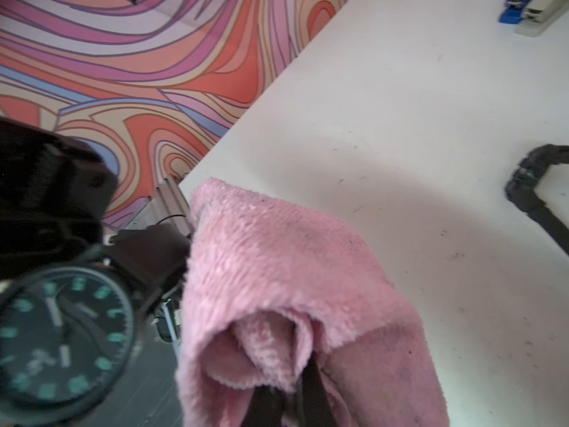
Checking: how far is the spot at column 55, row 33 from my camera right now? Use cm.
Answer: approximately 40.1 cm
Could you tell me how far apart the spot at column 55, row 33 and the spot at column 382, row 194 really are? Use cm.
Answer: approximately 56.8 cm
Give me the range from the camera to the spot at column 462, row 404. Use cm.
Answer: approximately 22.0 cm
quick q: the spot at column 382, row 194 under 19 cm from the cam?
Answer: no
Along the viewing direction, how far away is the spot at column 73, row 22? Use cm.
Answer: approximately 40.5 cm
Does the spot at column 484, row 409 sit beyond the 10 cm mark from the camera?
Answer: yes
